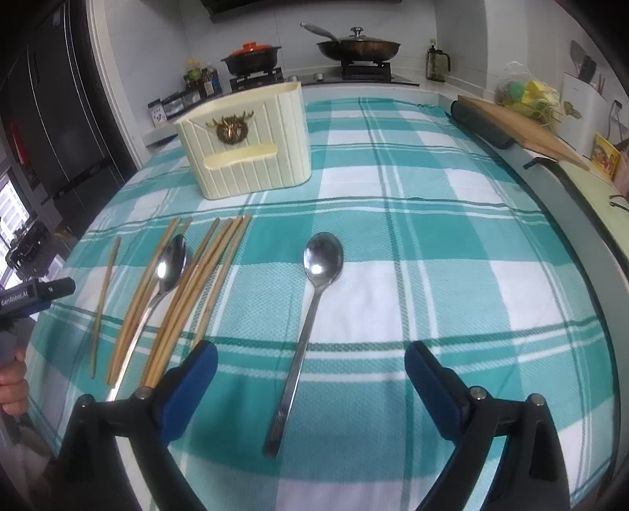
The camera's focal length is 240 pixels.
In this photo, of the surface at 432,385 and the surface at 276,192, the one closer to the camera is the surface at 432,385.
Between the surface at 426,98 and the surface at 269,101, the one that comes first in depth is the surface at 269,101.
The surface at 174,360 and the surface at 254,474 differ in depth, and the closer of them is the surface at 254,474.
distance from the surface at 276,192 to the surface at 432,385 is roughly 0.278 m
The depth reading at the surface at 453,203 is 0.245 m.
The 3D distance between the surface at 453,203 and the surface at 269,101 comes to 0.240 m.
